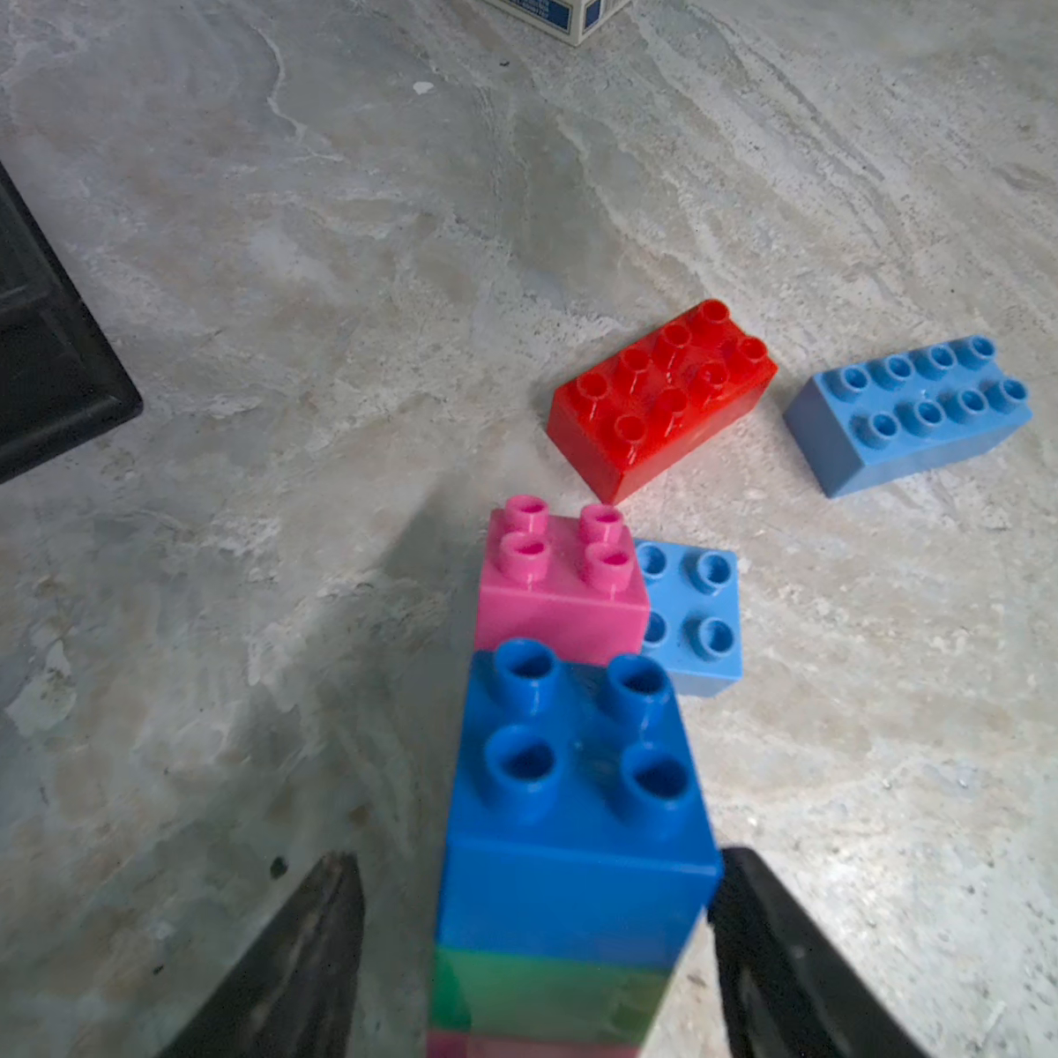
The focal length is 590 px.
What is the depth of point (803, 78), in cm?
26.7
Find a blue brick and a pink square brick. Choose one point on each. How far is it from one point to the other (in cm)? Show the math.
Blue brick: pixel (906, 413), depth ≈ 17.3 cm
Pink square brick: pixel (565, 592), depth ≈ 10.3 cm
Offset in the image plane ≈ 11.2 cm
Depth offset = 17.3 − 10.3 = 7.0 cm
Straight-line distance = √(offset in the image plane² + depth offset²) = √(11.2² + 7.0²) = 13.2 cm
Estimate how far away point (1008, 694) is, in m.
0.16
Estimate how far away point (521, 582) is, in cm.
10.4
